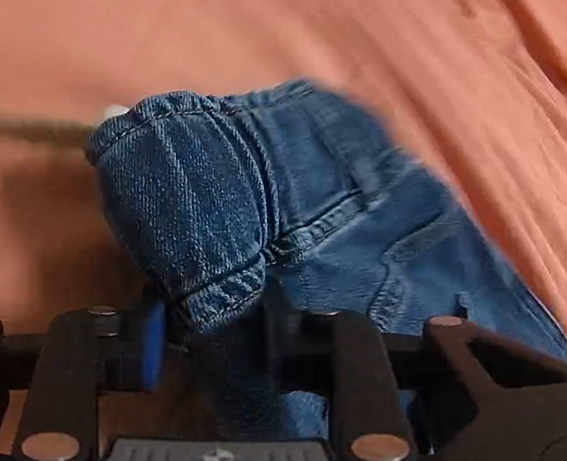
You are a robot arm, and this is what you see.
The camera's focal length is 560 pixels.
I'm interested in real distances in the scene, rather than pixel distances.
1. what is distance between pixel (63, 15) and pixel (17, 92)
52 mm
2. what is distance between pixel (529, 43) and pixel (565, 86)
78 mm
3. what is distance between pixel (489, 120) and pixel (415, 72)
119 mm
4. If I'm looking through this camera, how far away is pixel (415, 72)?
370 mm
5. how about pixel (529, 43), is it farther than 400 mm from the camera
Yes
